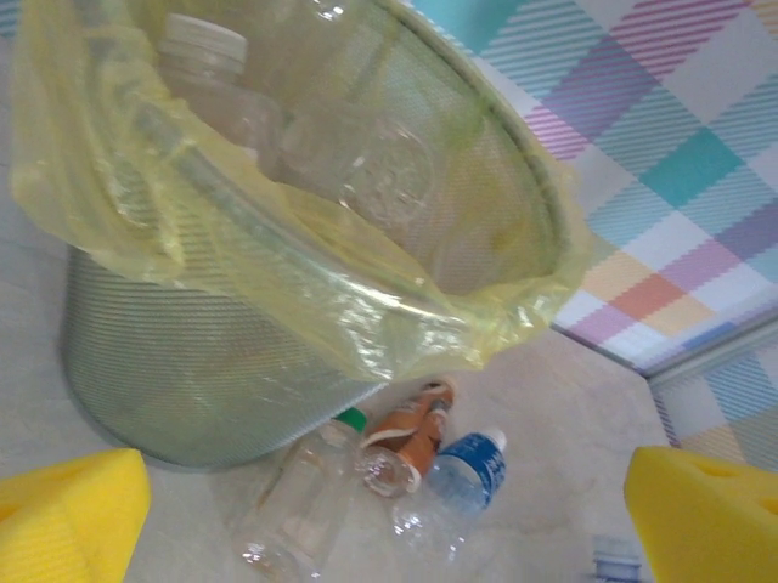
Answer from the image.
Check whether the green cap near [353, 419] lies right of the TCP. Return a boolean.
false

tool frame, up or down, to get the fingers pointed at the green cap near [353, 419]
Shift down.

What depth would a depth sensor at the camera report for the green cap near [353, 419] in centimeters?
Looks like 40.7 cm.

